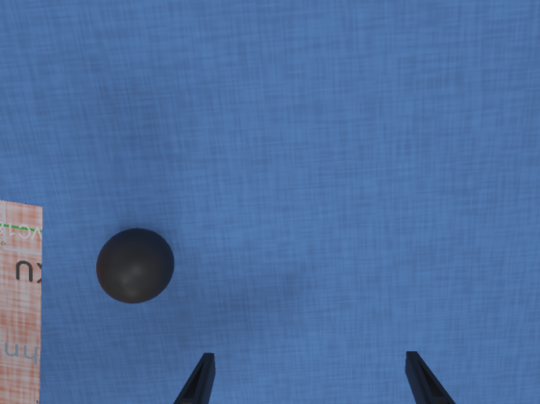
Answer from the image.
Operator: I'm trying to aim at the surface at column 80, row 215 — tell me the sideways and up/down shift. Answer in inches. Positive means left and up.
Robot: 5.0, 0.6
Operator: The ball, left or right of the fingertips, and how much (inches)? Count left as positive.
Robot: 3.3
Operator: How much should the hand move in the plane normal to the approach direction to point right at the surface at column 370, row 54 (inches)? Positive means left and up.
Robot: -1.3, 4.1
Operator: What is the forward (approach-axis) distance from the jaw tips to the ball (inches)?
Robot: 2.6
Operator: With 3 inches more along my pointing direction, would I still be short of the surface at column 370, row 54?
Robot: yes
